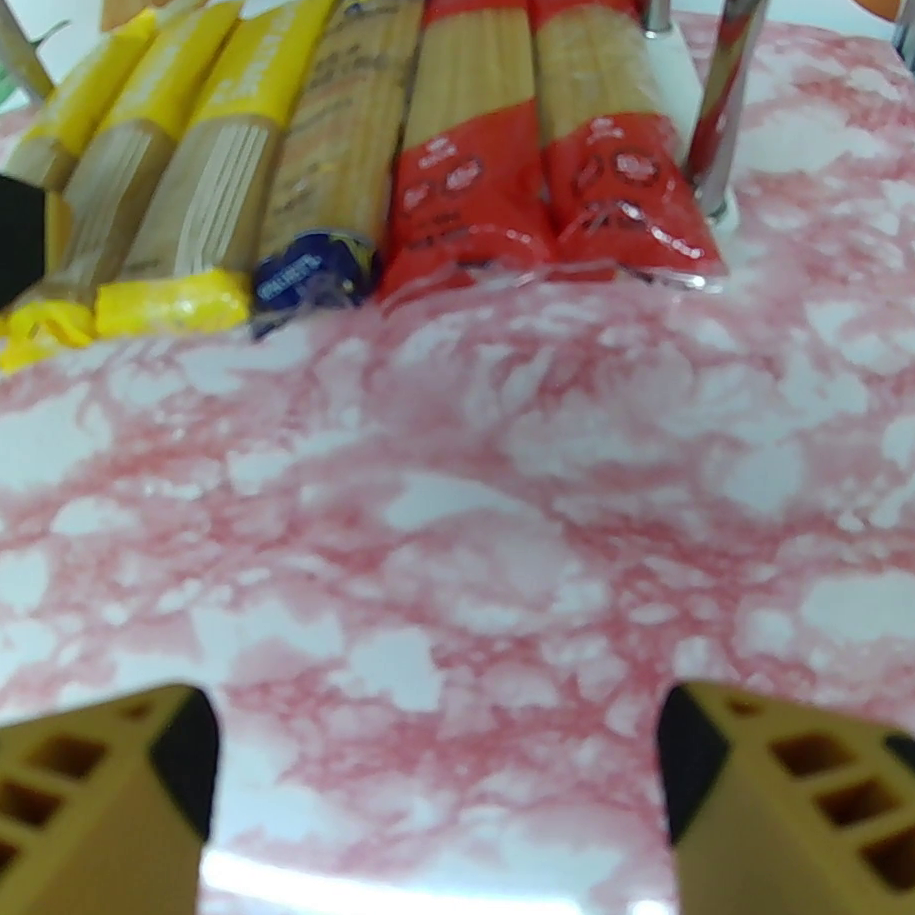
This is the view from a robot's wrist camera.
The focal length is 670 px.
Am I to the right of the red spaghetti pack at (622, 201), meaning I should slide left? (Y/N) N
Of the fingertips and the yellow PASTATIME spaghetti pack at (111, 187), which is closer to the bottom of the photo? the fingertips
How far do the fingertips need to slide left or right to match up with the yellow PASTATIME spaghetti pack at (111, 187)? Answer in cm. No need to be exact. 18 cm to the left
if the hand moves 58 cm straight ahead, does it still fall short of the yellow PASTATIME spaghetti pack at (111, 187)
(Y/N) N
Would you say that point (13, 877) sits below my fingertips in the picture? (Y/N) Y
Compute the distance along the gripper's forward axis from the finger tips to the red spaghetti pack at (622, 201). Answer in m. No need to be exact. 0.20 m
